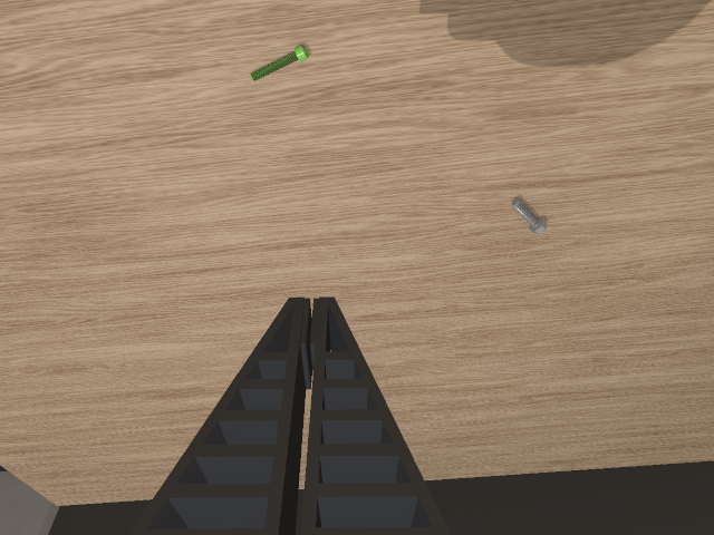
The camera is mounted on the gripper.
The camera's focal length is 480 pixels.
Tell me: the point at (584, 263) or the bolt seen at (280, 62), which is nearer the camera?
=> The nearer one is the bolt seen at (280, 62).
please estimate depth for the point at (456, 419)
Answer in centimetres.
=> It's about 64.2 centimetres away.
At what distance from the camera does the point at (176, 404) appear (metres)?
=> Its depth is about 0.599 metres.
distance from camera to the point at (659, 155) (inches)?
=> Maybe 14.7 inches.
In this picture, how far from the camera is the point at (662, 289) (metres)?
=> Estimated at 0.477 metres.
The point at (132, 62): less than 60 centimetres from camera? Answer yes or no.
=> Yes
